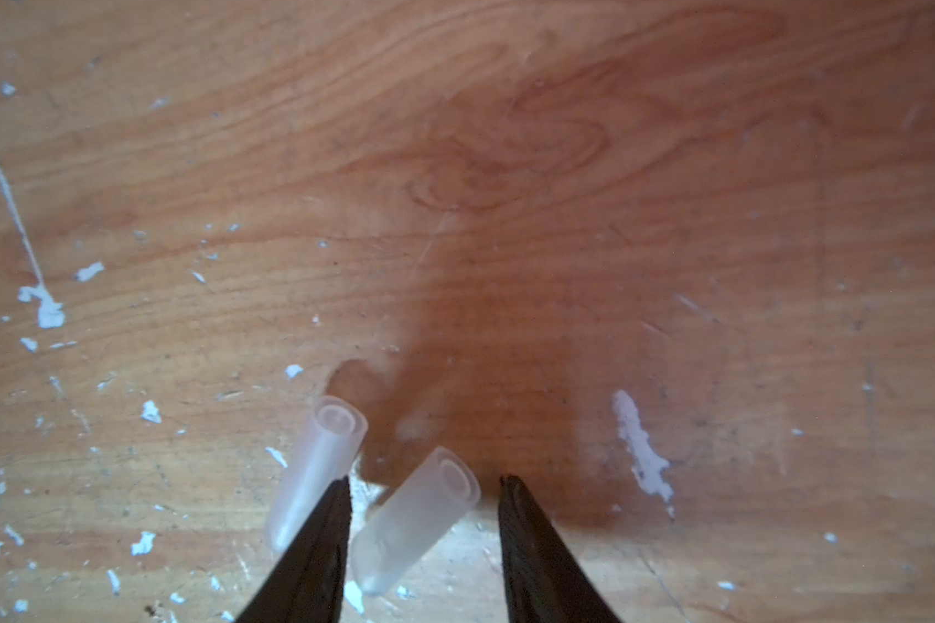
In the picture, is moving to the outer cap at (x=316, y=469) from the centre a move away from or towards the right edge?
away from
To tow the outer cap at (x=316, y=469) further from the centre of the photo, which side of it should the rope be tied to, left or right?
left
